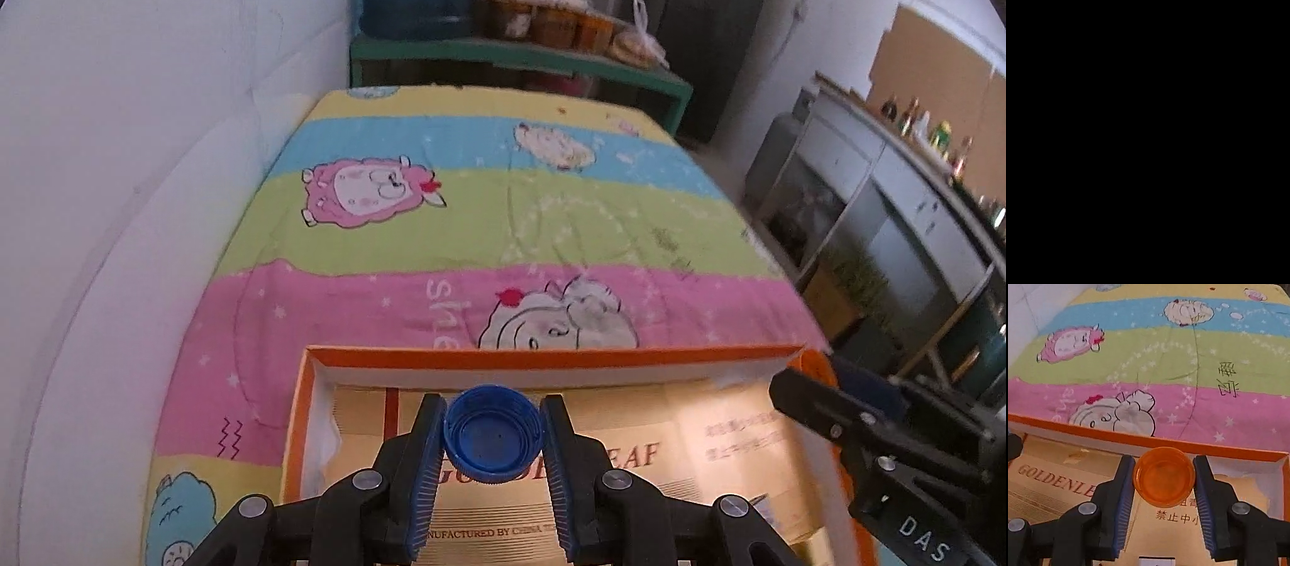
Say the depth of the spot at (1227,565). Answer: 14.8 cm
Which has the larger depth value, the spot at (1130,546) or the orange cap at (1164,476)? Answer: The spot at (1130,546)
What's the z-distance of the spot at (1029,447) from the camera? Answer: 24.0 cm
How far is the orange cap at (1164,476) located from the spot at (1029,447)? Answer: 18.3 cm
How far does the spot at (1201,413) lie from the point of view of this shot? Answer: 24.1 cm
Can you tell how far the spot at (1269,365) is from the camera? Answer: 27.3 cm
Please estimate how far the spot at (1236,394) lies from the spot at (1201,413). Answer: 4.8 cm
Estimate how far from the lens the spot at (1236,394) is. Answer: 25.0 cm
